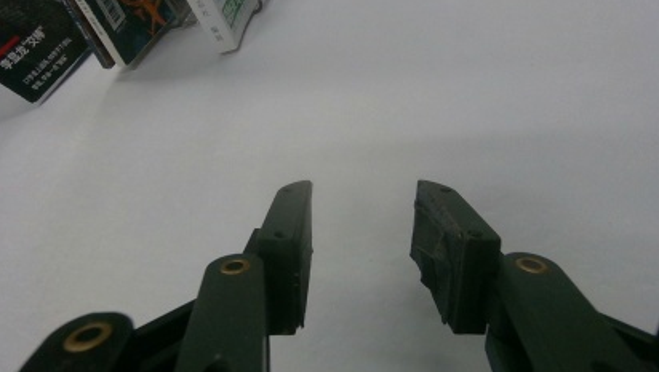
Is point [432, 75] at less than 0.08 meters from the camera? Nope.
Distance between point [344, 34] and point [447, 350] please Around 0.190 meters.
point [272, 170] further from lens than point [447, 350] Yep.
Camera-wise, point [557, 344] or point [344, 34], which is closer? Point [557, 344].
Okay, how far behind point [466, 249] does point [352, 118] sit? Around 0.109 meters.
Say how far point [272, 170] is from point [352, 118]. Around 0.049 meters.
